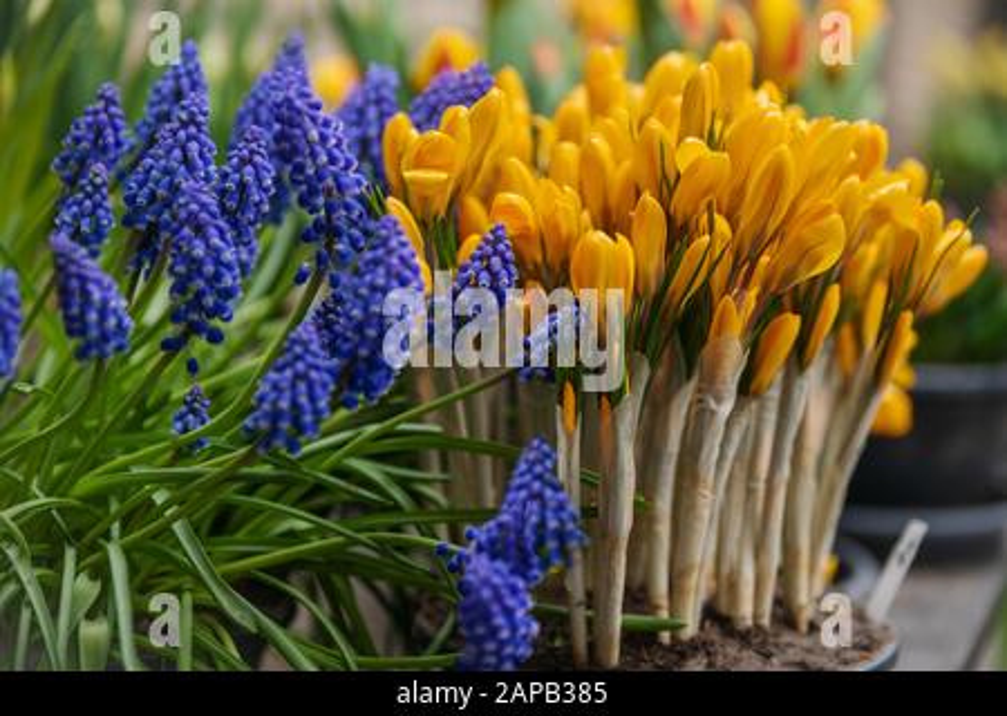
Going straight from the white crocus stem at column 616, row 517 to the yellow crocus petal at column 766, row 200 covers 99 millimeters.
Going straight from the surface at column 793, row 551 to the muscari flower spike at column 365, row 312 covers 213 millimeters.
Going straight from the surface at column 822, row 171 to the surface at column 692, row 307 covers 55 millimeters.
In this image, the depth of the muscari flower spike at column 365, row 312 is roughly 631 millimeters.
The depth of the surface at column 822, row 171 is 706 millimeters.
